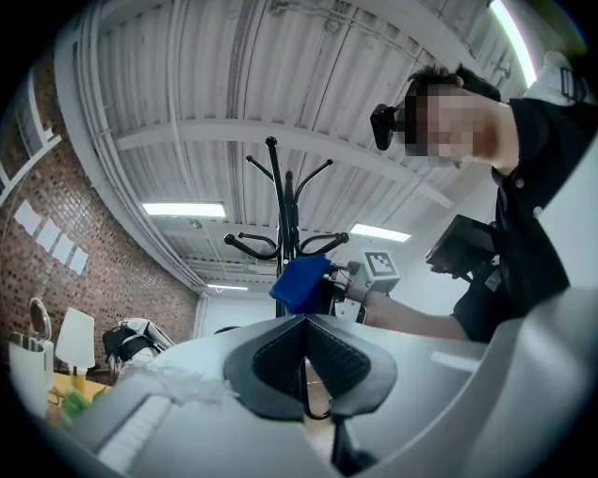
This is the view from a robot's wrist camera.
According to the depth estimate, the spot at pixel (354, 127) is 4.3 feet from the camera.
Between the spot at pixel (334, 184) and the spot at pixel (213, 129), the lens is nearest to the spot at pixel (213, 129).
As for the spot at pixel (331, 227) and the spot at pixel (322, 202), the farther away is the spot at pixel (331, 227).
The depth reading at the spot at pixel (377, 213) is 8.1 feet.
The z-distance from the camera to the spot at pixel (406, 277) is 9.0 feet.
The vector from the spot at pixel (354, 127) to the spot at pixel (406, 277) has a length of 10.5 feet.
